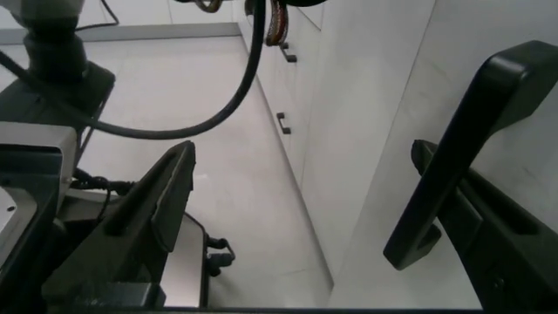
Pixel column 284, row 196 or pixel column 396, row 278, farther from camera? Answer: Pixel column 284, row 196.
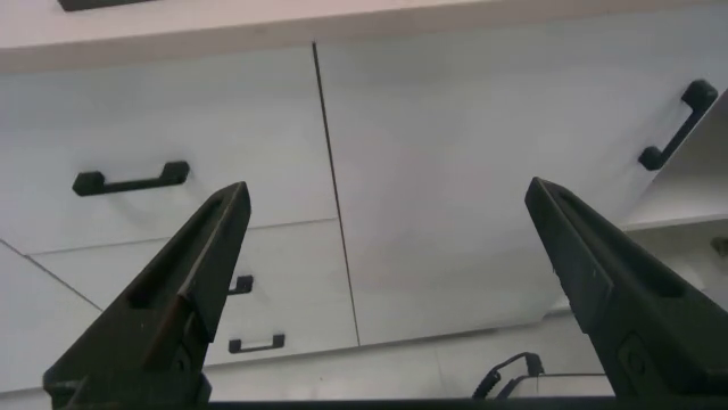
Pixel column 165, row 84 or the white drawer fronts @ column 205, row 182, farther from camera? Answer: The white drawer fronts @ column 205, row 182.
